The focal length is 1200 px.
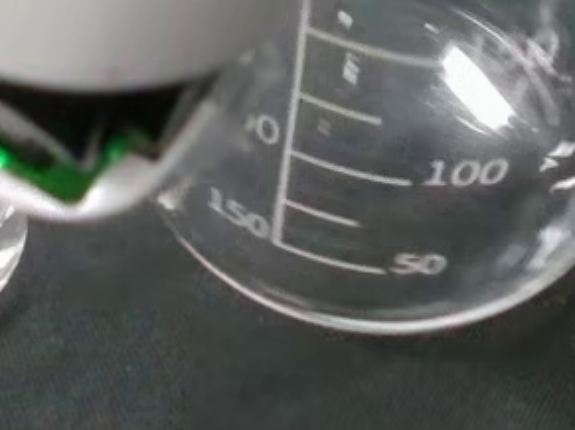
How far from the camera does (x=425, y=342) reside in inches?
5.94

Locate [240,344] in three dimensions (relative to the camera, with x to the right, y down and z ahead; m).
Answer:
(-0.006, 0.018, 0.162)

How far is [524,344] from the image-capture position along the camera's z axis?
0.145 m

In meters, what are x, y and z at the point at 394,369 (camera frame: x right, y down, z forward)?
(0.013, 0.019, 0.149)

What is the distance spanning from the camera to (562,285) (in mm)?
151

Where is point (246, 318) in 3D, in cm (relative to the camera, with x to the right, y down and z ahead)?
(-0.6, 1.4, 16.6)

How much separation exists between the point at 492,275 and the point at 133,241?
0.208 ft

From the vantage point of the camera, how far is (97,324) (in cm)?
17.6

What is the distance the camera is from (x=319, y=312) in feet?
0.521

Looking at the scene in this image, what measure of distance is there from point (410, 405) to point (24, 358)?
0.202 feet

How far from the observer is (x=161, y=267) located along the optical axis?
7.18 inches

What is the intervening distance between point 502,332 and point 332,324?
0.91 inches

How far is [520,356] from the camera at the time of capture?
0.472ft

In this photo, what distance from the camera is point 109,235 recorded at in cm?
19.3

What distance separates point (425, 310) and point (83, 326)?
0.053 meters

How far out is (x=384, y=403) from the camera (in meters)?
0.145
